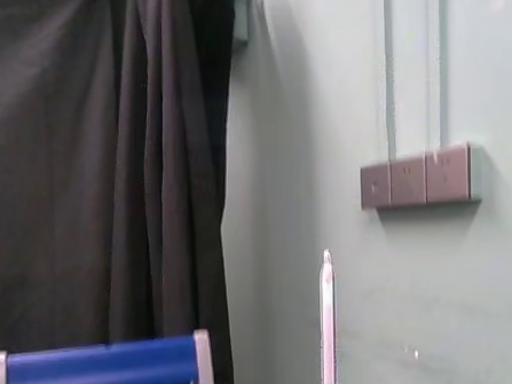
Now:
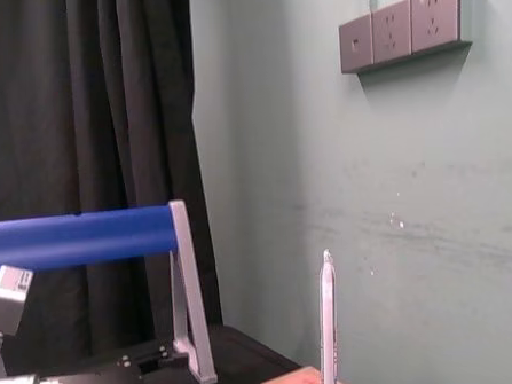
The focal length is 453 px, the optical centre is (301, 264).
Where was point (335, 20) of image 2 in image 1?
[356, 160]
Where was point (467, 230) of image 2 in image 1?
[481, 370]
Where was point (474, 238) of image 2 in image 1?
[488, 379]
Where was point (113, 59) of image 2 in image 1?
[154, 183]
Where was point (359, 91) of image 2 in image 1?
[377, 223]
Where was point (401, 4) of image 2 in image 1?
[417, 160]
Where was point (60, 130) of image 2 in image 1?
[98, 240]
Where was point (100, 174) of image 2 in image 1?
[130, 284]
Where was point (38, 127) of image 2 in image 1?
[79, 237]
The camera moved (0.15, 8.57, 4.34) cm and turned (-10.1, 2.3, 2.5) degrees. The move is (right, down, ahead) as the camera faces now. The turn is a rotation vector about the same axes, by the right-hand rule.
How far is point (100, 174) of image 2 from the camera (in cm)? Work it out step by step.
In image 1: (130, 284)
Lens distortion: small
With the camera's turn undone = (130, 284) rotated by (10.1, -2.3, -2.5) degrees = (107, 212)
Disparity in y = 212 - 174 = 38 px
Pixels from centre = 212 - 264 = -52 px
Depth = (focal length * move down - pixels from centre * move ahead) / disparity = (453 * 8.57 - (-52) * 4.34) / 38 = (3882.21 - (-225.68)) / 38 = 4107.89 / 38 = 108.1 cm
